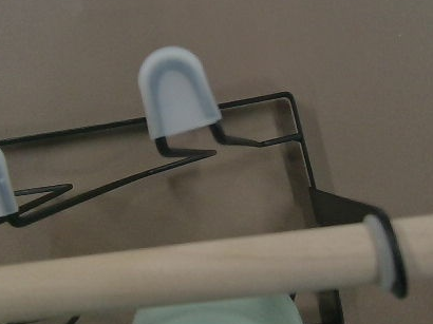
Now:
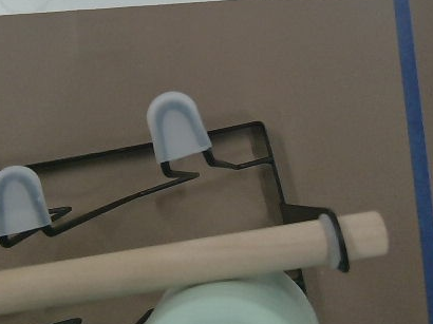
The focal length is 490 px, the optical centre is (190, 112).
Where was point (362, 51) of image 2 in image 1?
[408, 8]
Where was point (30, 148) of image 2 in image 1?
[28, 117]
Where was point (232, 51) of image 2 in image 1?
[257, 8]
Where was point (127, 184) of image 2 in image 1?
[135, 158]
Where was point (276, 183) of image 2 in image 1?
[305, 159]
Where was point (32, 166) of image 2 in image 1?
[31, 137]
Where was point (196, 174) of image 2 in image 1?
[212, 152]
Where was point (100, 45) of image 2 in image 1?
[108, 3]
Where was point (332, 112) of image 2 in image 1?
[371, 78]
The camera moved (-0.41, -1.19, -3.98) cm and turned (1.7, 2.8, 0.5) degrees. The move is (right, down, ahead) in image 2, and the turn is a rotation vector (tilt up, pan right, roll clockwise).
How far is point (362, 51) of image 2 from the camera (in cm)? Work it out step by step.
Match in image 1: (408, 8)
Lens distortion: small
With the camera's turn undone = (408, 8) rotated by (-1.7, -2.8, -0.5) degrees = (378, 23)
Shift in y = 23 − 51 = -28 px
Pixels from centre = 23 − 112 = -89 px
Depth = (focal length × move down − pixels from centre × move ahead) ÷ shift = (490 × (-1.19) − (-89) × (-3.98)) ÷ (-28) = (-583.1 − 354.22) ÷ (-28) = -937.32 ÷ (-28) = 33.5 cm
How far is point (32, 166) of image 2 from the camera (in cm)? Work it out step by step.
Match in image 1: (31, 137)
Lens distortion: small
With the camera's turn undone = (31, 137) rotated by (-1.7, -2.8, -0.5) degrees = (4, 154)
Shift in x = 4 − 32 = -28 px
Pixels from centre = 4 − 190 = -186 px
Depth = (focal length × move right − pixels from centre × move ahead) ÷ shift = (490 × (-0.41) − (-186) × (-3.98)) ÷ (-28) = (-200.9 − 740.28) ÷ (-28) = -941.18 ÷ (-28) = 33.6 cm
